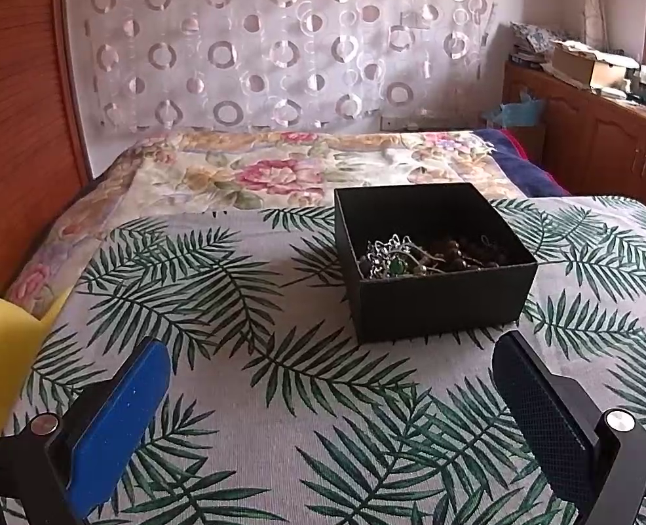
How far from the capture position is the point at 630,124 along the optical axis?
46.10 inches

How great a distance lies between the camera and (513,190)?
1092 mm

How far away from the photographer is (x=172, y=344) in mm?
273

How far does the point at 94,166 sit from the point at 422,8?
204.6cm

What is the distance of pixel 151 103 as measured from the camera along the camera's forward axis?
1.912 meters

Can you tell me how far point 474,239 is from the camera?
1.114ft

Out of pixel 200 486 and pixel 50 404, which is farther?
pixel 50 404

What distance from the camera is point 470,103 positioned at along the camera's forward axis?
6.769 feet

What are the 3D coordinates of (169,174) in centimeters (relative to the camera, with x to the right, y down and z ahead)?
(-47.2, -26.3, 115.2)

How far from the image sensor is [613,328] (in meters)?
0.262

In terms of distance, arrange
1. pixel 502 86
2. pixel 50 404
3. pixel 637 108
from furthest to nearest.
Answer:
pixel 502 86, pixel 637 108, pixel 50 404

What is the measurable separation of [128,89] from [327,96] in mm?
1091

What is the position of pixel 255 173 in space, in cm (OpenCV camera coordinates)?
(-20.8, -27.2, 120.9)

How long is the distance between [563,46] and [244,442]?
2006 mm

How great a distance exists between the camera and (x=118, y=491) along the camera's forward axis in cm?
17.8

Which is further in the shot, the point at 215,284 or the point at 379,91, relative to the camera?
the point at 379,91

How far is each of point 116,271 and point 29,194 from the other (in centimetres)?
80.1
